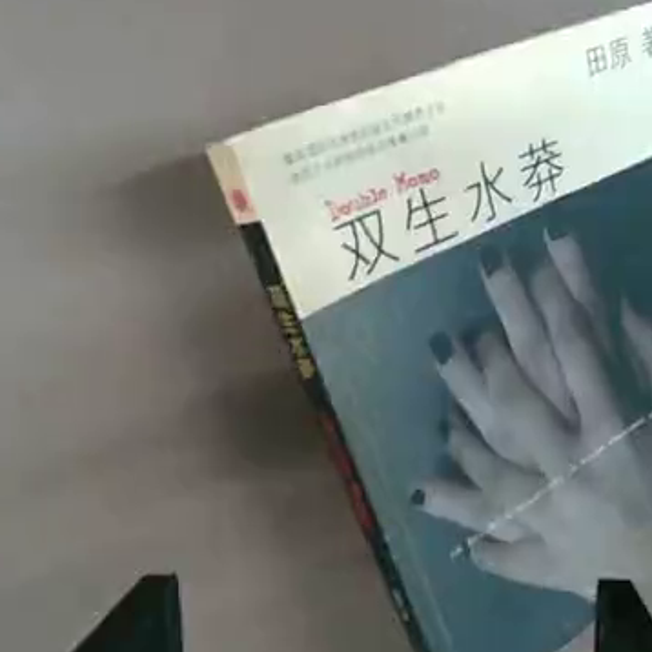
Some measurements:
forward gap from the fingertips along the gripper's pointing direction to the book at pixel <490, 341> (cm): 8
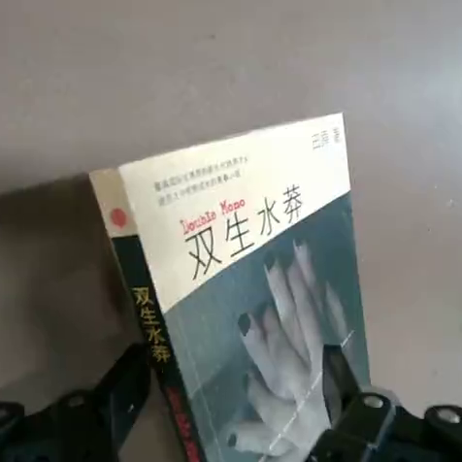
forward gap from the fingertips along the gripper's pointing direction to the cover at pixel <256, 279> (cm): 2
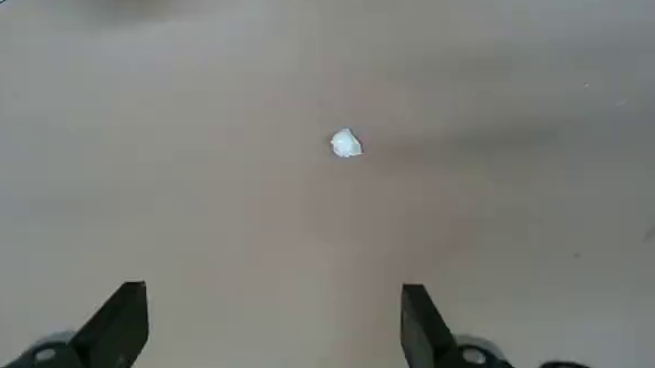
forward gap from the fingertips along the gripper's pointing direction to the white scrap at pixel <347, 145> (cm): 37
